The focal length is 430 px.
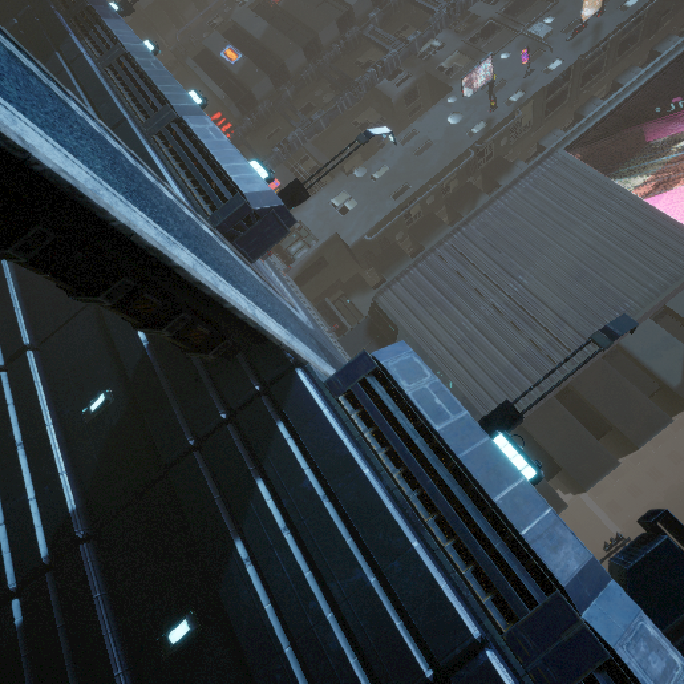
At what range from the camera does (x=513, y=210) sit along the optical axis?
21.0 m

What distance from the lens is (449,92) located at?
28076mm

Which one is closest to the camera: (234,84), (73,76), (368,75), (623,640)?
(623,640)

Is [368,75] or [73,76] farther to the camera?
[368,75]

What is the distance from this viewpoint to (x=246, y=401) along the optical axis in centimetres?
943

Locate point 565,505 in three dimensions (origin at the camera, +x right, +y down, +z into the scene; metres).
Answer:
(9.97, 7.27, 18.32)

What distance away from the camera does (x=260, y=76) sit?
29907 millimetres

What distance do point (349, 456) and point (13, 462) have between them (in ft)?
29.0

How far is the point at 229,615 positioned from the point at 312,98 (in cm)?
3328

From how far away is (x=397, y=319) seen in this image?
2116 centimetres

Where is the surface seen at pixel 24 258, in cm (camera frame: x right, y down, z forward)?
(-410, -109, 578)

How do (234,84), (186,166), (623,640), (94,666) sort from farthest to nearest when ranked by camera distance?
(234,84)
(186,166)
(94,666)
(623,640)

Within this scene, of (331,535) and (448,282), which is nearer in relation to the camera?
(331,535)

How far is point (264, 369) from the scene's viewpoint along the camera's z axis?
943cm

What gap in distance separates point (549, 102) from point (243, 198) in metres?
24.3

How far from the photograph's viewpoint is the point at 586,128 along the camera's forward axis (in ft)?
69.7

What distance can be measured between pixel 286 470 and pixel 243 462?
3.27ft

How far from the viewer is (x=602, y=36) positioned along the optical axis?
81.2 ft

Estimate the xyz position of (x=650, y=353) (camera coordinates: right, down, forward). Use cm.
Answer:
(1456, 57, 1918)

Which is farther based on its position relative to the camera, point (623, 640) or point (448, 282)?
point (448, 282)

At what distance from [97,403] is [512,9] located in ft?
113

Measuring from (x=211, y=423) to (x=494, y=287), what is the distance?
15252 millimetres

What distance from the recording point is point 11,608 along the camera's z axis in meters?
9.53
